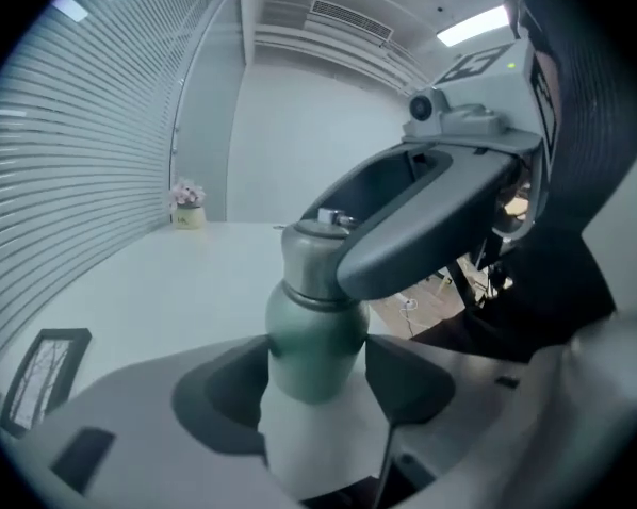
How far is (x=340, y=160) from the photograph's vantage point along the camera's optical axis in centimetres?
181.2

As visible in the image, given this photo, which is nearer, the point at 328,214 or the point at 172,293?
the point at 328,214

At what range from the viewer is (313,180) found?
177.3 centimetres

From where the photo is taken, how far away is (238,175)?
145.8 centimetres

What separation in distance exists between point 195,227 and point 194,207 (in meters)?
0.08

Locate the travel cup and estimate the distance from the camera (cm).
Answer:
(313,344), 7.2 cm

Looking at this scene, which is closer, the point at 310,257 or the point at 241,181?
the point at 310,257

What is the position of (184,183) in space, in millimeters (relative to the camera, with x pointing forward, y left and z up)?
(433, 459, 248)

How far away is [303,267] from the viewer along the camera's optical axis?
0.217 feet

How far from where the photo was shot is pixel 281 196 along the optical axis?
66.81 inches

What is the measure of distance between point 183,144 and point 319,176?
4.615 ft

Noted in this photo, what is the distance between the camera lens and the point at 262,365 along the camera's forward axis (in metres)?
0.08

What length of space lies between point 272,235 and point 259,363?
0.52m

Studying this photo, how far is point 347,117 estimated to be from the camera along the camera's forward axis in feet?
5.48

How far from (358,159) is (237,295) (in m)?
2.21

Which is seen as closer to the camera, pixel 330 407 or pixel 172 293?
pixel 330 407

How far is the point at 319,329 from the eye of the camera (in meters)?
0.07

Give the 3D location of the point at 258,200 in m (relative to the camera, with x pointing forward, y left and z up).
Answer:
(1.617, 0.643, 0.581)
